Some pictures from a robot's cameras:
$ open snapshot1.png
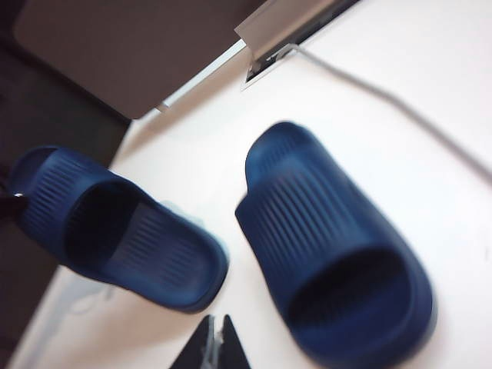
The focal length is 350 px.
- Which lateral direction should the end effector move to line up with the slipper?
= right
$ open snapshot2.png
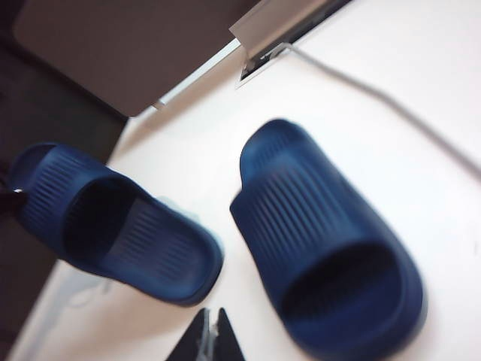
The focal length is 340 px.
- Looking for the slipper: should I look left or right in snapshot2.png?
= right
